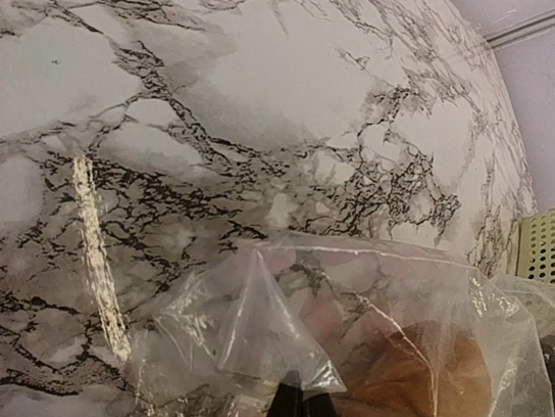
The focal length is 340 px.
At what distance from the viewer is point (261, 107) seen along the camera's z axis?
0.458 ft

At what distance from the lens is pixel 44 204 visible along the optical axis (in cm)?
8.1

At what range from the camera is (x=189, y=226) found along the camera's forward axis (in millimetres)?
110

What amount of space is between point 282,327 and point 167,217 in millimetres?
49

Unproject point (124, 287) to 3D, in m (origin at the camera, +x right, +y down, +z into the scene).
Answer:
(-0.045, 0.023, 0.092)

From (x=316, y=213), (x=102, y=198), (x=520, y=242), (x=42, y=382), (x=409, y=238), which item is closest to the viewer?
(x=42, y=382)

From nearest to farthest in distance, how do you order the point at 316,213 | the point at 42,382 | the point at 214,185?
the point at 42,382
the point at 214,185
the point at 316,213

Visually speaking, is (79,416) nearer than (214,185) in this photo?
Yes

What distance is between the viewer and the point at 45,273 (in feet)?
0.257

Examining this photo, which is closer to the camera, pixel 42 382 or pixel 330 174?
pixel 42 382

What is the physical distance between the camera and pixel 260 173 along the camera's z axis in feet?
0.436

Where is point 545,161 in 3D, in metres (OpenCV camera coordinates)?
(0.618, -0.107, 0.624)

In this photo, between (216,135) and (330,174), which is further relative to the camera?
(330,174)

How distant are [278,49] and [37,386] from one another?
0.163 m

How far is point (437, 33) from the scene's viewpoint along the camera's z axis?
340mm

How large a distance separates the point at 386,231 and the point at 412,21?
9.40 inches

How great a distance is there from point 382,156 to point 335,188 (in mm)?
51

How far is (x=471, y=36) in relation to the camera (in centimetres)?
49.7

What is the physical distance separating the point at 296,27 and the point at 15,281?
0.168 meters

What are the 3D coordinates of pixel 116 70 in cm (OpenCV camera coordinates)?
(-5.4, -4.6, 10.1)

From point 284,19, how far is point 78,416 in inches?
7.38

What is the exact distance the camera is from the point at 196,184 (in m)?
0.114

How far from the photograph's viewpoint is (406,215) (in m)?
0.199
